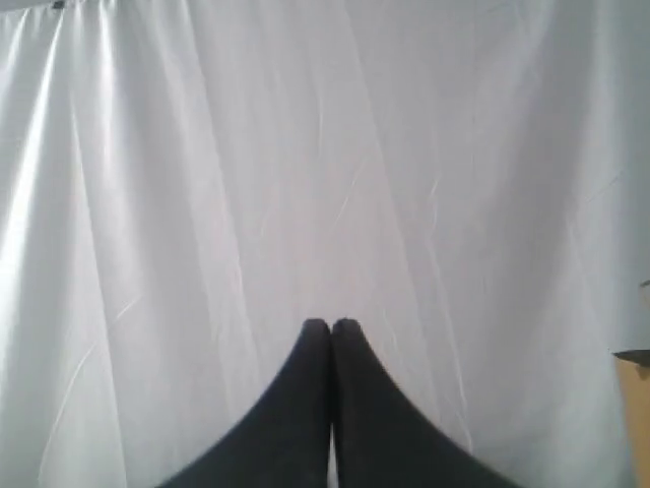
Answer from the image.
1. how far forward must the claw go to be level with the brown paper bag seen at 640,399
Roughly 25.6 centimeters ahead of the tips.
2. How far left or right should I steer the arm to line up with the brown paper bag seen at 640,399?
That's 27.4 centimeters to the right.
